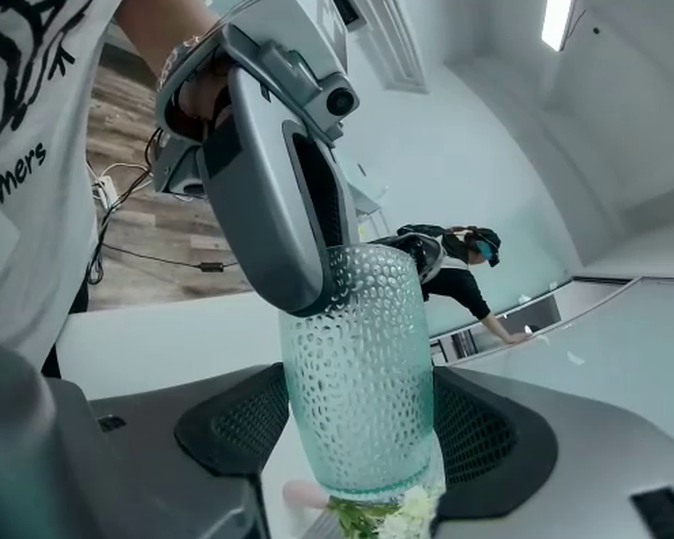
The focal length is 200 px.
Prompt: Camera-to-cup at pixel (x=358, y=364) range?
Response: 0.07 meters

Prompt: Camera-to-surface at (x=455, y=305) range?
Response: 1.94 meters

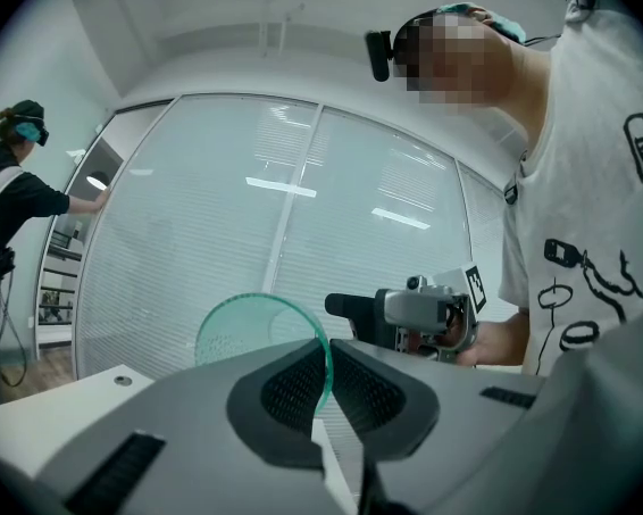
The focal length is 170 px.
Prompt: Camera-to-surface at (x=330, y=420) range?
Response: 0.53 meters

Prompt: Camera-to-surface at (x=210, y=138) range?
Response: 0.76 meters

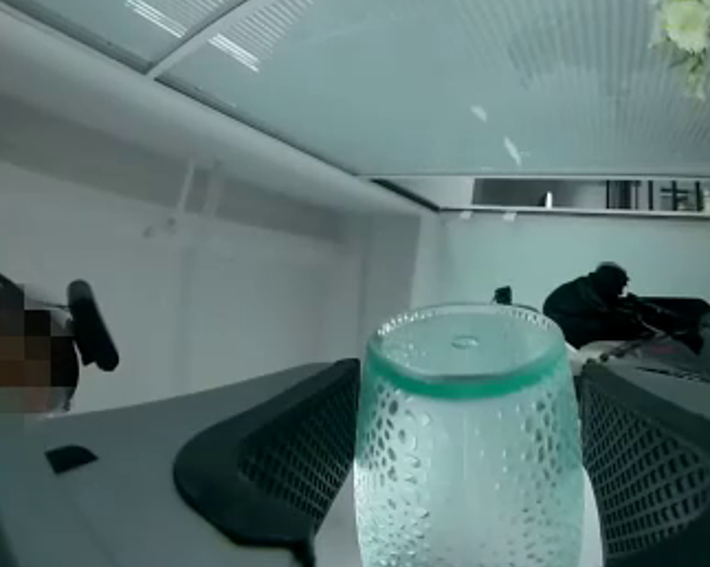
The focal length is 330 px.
Prompt: Camera-to-cup at pixel (x=469, y=451) range?
Response: 0.08 meters

Prompt: Camera-to-surface at (x=451, y=99) range?
Response: 0.78 meters

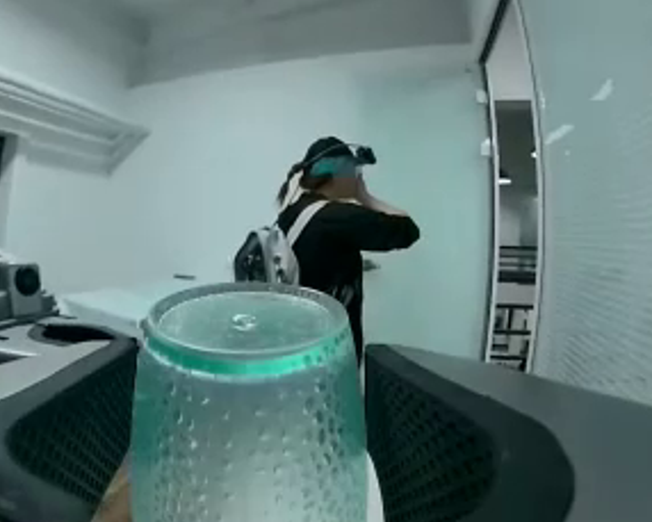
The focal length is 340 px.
Prompt: Camera-to-surface at (x=80, y=142) range?
Response: 2.46 meters

Prompt: Camera-to-surface at (x=117, y=206) range?
Response: 2.78 meters

